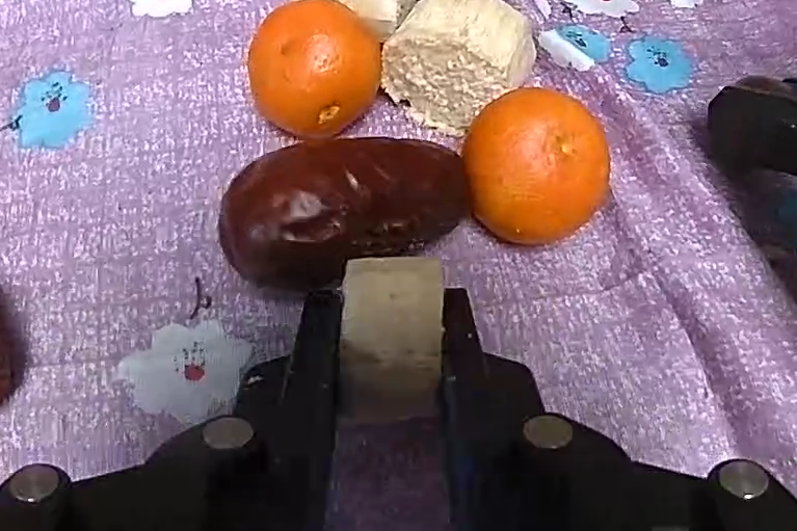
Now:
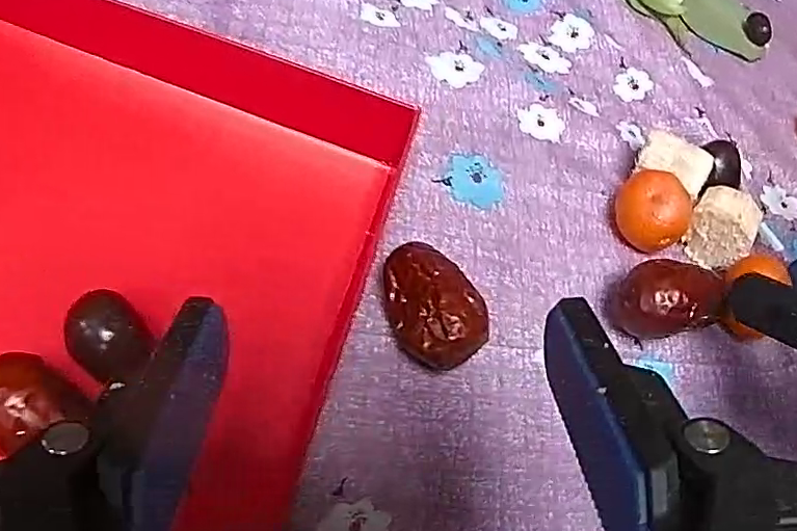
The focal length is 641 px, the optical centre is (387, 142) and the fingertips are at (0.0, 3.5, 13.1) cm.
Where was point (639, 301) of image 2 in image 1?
[248, 228]
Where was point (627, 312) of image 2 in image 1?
[241, 251]
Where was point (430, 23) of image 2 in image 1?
out of view
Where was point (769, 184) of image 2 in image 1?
out of view
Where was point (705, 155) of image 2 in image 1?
out of view
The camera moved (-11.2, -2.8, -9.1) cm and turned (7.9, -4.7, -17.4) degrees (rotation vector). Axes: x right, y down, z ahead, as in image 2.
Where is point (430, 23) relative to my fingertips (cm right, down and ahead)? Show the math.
Match in image 1: out of view, so can't triangulate
Depth by eye ≈ 32.4 cm
Right of the camera = (x − centre x) × depth / focal length = (430 − 387) × 32.4 / 641 = 2.2 cm
Down from the camera = (y − centre y) × depth / focal length = (23 − 142) × 32.4 / 641 = -6.0 cm
From the fingertips = (right, down, depth) − fingertips = (2.2, -6.0, 32.4) − (0.0, 3.5, 13.1) = (2.2, -9.5, 19.3) cm
Is that point where the fingertips would close? no
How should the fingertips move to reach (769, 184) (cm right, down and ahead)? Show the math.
Match in image 1: out of view, so can't triangulate
Depth by eye ≈ 29.8 cm
Right of the camera ≈ 20.4 cm
Down from the camera ≈ 2.3 cm
From the fingertips = (right, down, depth) − fingertips = (20.4, 2.3, 29.8) − (0.0, 3.5, 13.1) = (20.4, -1.2, 16.7) cm
Is that point where the fingertips would close? no
